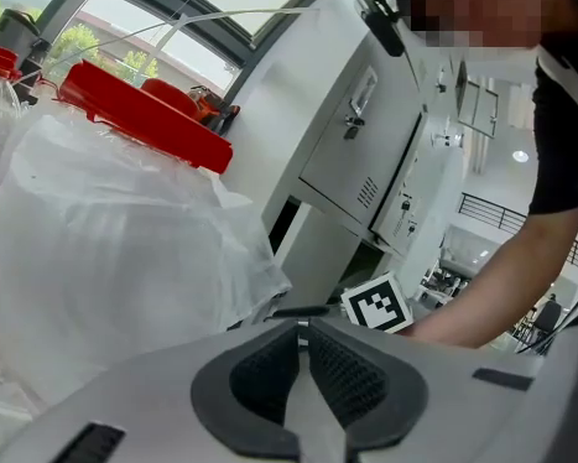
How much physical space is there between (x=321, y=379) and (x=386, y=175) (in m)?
0.49

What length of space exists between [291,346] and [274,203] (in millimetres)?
217

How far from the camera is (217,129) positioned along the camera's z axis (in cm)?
56.6

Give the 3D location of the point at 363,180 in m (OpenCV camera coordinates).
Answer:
(0.166, -0.117, 0.392)

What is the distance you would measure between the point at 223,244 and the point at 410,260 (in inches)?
41.07

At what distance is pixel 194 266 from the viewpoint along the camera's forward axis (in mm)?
124

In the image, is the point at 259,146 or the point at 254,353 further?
the point at 259,146

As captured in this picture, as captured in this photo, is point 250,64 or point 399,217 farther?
point 250,64

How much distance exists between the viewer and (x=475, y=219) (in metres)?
4.47

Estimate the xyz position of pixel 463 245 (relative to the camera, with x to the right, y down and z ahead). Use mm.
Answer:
(5762, 475, 4670)

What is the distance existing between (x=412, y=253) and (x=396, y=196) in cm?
58.8

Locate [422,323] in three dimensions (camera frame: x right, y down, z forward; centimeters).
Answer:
(15.7, 11.1, 17.6)

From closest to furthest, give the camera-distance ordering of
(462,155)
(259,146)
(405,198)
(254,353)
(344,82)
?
(254,353), (344,82), (259,146), (405,198), (462,155)

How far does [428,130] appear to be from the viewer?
19.77 inches

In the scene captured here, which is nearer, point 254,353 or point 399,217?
point 254,353

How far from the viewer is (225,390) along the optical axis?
0.157ft

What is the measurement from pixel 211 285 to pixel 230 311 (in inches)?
1.26

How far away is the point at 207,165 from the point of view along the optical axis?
0.348ft

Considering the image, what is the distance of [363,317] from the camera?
18.6 centimetres

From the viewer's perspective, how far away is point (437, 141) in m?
0.61

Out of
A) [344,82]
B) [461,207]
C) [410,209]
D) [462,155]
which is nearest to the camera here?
[344,82]

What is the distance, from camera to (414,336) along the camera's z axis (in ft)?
0.56

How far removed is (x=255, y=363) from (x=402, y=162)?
57.8cm
